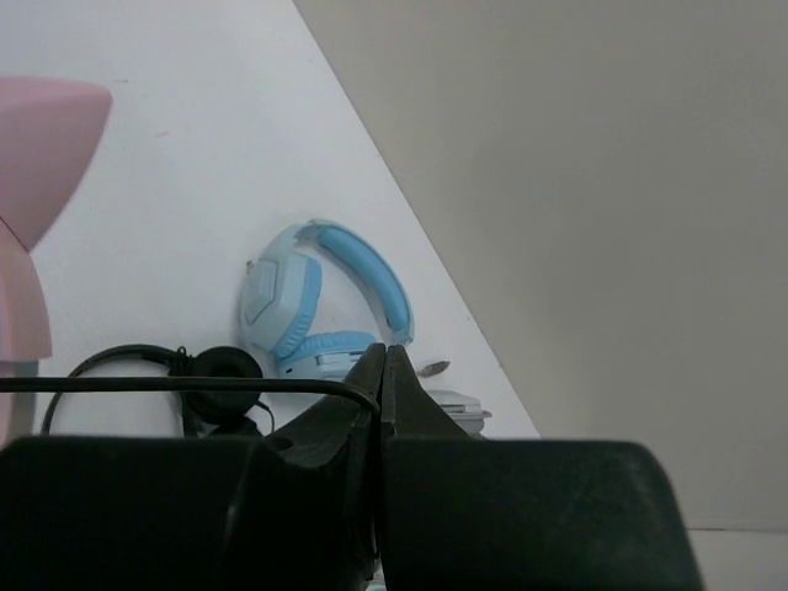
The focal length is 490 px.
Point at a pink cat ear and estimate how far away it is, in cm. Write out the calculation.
Location: (53, 120)
Edge pixels: (55, 80), (55, 219)
Size in the image = 219 - 80 = 139 px
Actual size ≈ 3.8 cm
Distance from the camera = focal length × actual size / size in the image = 490 × 3.8 / 139 = 13.4 cm
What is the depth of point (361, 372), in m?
0.115
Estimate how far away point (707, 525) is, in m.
0.708
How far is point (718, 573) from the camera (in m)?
0.649
